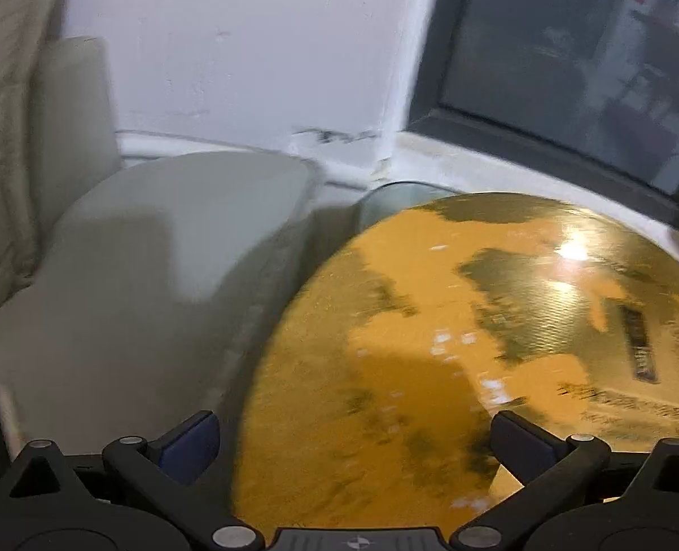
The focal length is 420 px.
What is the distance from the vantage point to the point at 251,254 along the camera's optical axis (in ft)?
1.013

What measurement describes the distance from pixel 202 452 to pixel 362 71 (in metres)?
0.352

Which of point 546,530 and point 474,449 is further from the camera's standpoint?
point 474,449

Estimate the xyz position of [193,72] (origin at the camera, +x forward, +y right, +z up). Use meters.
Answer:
(0.391, -0.155, 0.217)

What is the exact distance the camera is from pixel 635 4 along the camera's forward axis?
34.2 cm

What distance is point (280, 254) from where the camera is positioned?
0.314 meters

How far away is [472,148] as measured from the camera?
49.6cm

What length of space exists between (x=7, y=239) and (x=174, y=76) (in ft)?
0.785

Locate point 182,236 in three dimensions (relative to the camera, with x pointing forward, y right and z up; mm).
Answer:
(314, -123, 32)

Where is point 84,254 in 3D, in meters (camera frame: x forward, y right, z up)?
(0.304, -0.211, 0.022)

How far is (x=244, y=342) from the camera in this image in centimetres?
26.3

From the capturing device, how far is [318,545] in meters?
0.054

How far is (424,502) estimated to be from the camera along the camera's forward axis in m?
0.119

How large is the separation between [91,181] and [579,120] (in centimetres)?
60.5

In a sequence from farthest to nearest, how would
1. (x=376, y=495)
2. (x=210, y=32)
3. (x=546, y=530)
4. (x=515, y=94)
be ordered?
(x=515, y=94) → (x=210, y=32) → (x=376, y=495) → (x=546, y=530)

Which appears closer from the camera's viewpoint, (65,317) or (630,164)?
(65,317)

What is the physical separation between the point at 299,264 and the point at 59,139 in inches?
11.52

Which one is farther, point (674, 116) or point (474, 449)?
point (674, 116)

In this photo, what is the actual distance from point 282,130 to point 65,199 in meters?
0.247

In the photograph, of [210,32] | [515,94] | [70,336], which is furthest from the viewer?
[515,94]

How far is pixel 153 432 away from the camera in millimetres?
217

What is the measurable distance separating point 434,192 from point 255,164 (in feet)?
0.632

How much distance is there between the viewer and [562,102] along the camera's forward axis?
453 mm
